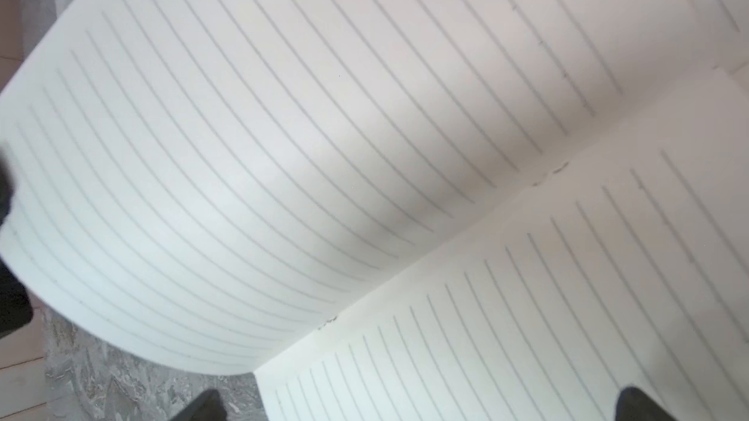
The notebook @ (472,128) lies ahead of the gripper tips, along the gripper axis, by 37 millimetres.
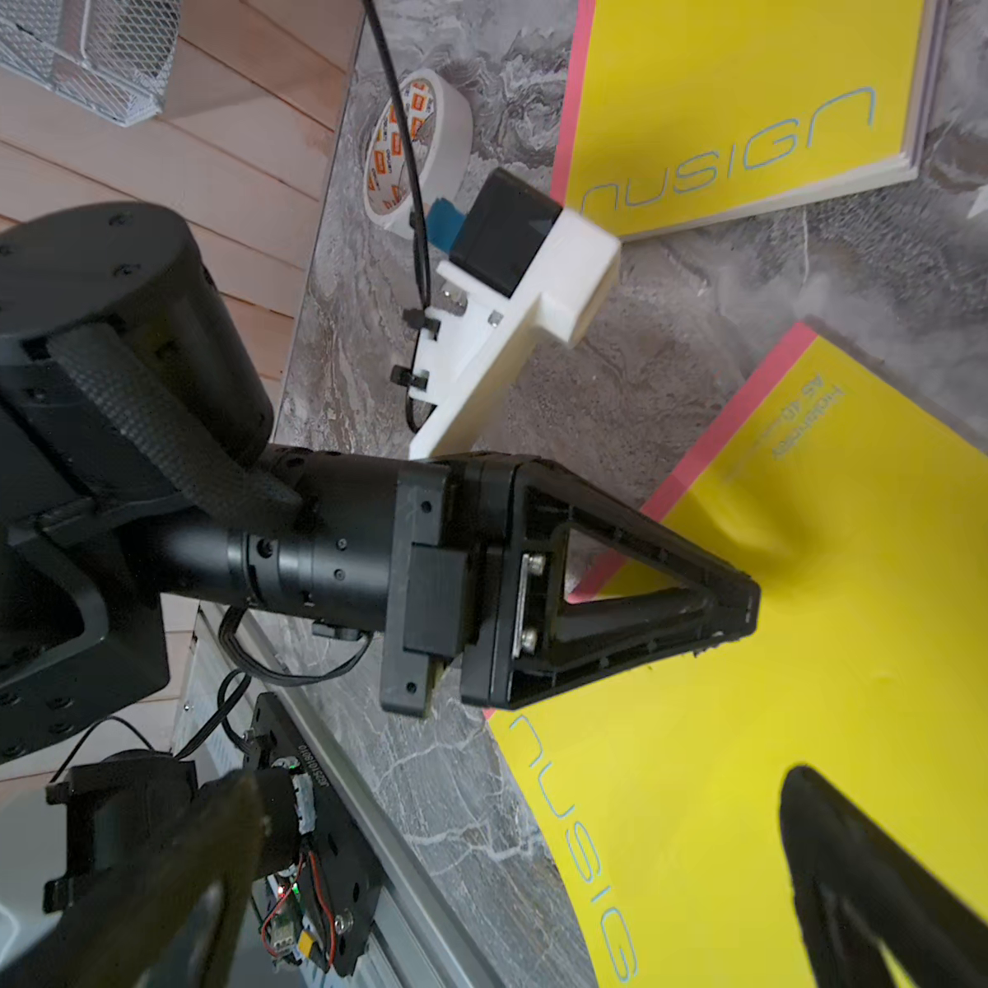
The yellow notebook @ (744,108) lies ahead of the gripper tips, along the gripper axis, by 183 millimetres.
